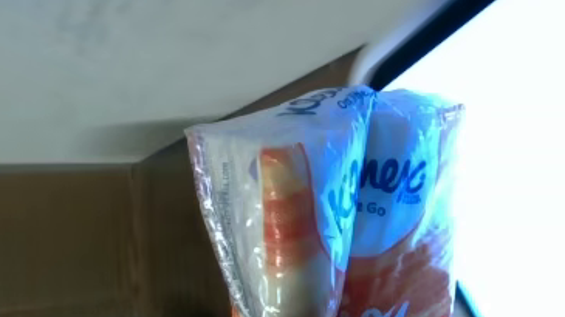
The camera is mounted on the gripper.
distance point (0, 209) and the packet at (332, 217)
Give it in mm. Around 773 millimeters
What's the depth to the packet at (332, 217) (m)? Around 0.076 meters
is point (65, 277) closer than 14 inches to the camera No
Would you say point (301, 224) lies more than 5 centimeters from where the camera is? Yes
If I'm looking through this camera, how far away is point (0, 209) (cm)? Around 72.5 centimeters
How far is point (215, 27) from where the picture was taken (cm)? Around 26.9 centimeters
